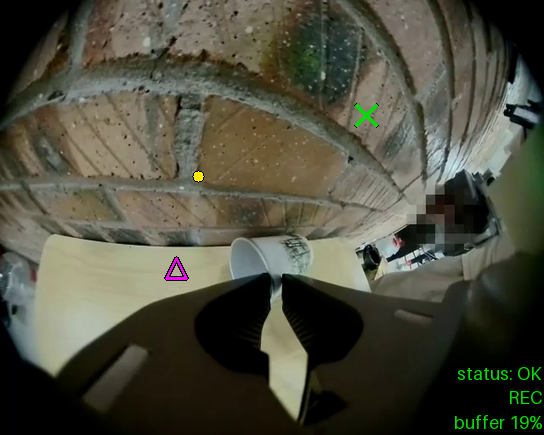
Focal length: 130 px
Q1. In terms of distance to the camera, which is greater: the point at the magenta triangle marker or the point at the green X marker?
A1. the point at the magenta triangle marker

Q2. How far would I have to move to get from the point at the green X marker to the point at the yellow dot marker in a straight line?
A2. 13.1 centimetres

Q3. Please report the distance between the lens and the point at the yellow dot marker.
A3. 8.6 centimetres

